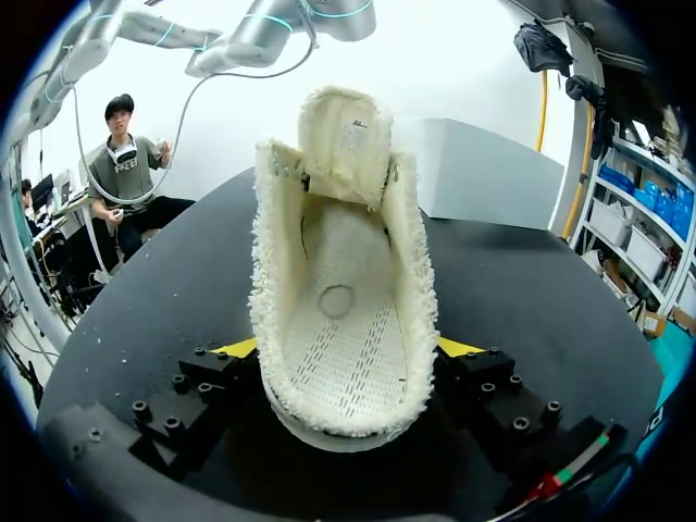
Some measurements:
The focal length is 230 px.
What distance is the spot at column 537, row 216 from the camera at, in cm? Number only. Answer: 31.4
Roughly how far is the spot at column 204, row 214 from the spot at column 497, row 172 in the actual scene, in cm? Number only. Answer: 42.9
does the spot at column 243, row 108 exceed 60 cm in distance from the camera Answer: yes
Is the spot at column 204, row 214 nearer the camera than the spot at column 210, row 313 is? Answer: no
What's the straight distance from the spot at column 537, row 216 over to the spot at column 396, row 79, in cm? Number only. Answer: 128.3
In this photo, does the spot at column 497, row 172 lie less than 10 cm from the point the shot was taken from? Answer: no
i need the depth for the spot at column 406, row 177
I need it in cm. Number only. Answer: 10.3
